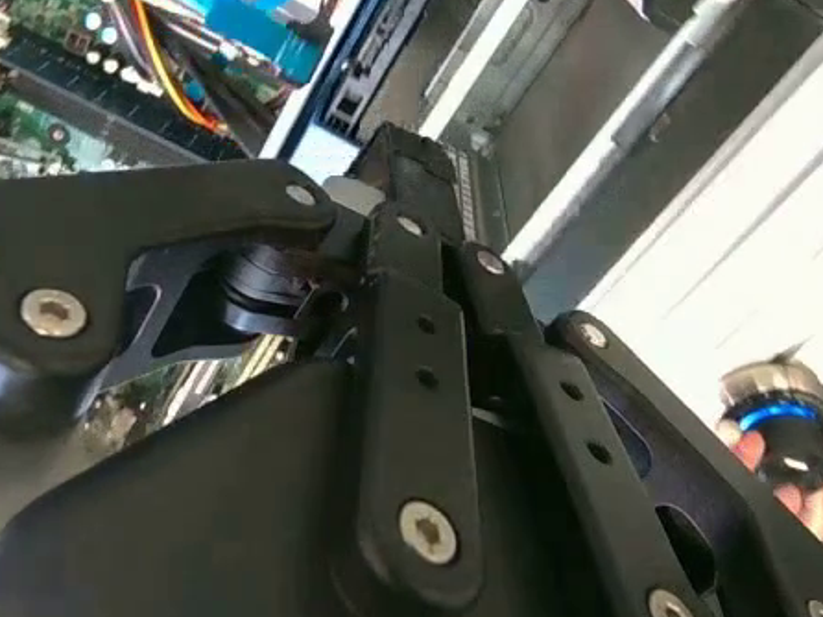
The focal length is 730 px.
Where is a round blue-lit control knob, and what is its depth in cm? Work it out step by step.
Location: (775, 399)
Endpoints: (768, 362), (792, 482)
Apparent size = √((792 - 768)² + (482 - 362)²) = 122 px
Real size ≈ 6.8 cm
Distance = focal length · real size / apparent size = 730 · 6.8 / 122 = 40.7 cm
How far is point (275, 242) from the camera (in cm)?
11.0
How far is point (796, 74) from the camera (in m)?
0.352
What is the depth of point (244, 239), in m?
0.105
